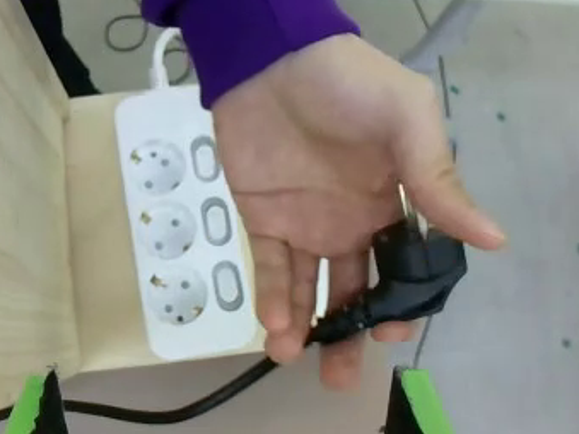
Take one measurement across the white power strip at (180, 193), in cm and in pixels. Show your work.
Physical size ≈ 17.7 cm
Opposite edges: (164, 90), (206, 354)
Size in the image = sqrt((206 - 164)^2 + (354 - 90)^2) = 267 px
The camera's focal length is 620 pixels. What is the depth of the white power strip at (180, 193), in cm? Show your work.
Depth = focal length * physical size / size in the image = 620 * 17.7 / 267 = 41.1 cm
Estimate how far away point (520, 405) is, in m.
1.35
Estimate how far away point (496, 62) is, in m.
1.50
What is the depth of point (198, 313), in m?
0.39
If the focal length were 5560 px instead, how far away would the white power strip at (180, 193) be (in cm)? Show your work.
Depth = focal length * physical size / size in the image = 5560 * 17.7 / 267 = 368.6 cm
